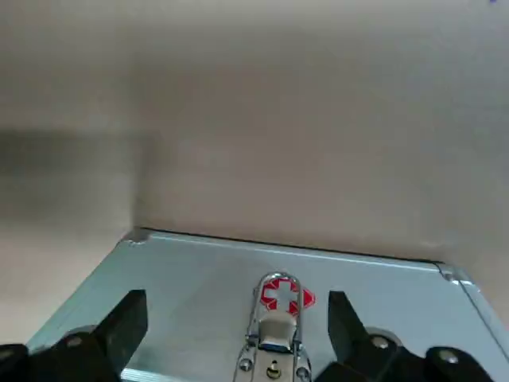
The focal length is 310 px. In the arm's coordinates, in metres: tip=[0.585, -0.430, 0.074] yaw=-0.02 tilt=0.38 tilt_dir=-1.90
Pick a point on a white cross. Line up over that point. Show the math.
White cross: at (285, 295)
Spot straight below the gripper: (258, 217)
Gap right in the image ≈ 0.023 m
Gap up in the image ≈ -0.015 m
Image right, in the arm's axes = (cos(yaw), sin(yaw)) = (cos(-0.02), sin(-0.02)) = (1.000, -0.020)
Image up, in the arm's axes = (-sin(yaw), cos(yaw)) = (0.020, 1.000)
Move = gap right × image right + gap up × image up = 0.023 × (1.000, -0.020) + (-0.015) × (0.020, 1.000) = (0.023, -0.015) m
New position = tip + move = (0.585, -0.430) + (0.023, -0.015) = (0.608, -0.445) m
Distance to move = √(0.023² + (-0.015)²) = 0.027 m
Lined up before moving (within 0.02 m)? 0.027 ≥ 0.02, so no
